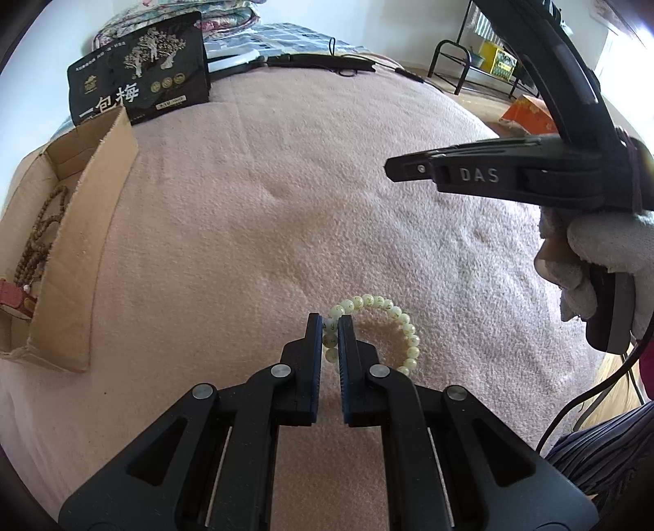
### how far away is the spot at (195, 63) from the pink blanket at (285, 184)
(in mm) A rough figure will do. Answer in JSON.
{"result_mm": 255}

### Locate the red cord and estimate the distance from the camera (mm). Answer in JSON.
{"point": null, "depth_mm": null}

